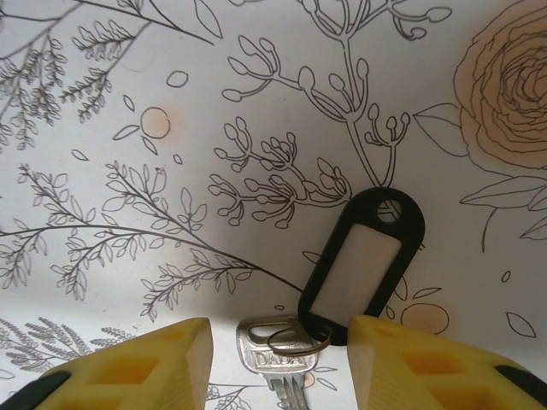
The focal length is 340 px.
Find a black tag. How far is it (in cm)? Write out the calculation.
Pixel: (377, 237)
Endpoints: (330, 330), (399, 191)
Apparent size = √((399 - 330)² + (330 - 191)²) = 155 px
Physical size ≈ 4.4 cm
Distance from the camera = focal length × physical size / apparent size = 340 × 4.4 / 155 = 9.7 cm
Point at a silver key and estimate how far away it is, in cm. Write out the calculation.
Pixel: (284, 371)
Endpoints: (242, 363), (316, 363)
Apparent size = 316 - 242 = 74 px
Physical size ≈ 2.4 cm
Distance from the camera = focal length × physical size / apparent size = 340 × 2.4 / 74 = 11.0 cm
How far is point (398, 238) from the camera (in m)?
0.09
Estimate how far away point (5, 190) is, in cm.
11.0
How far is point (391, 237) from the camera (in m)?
0.09
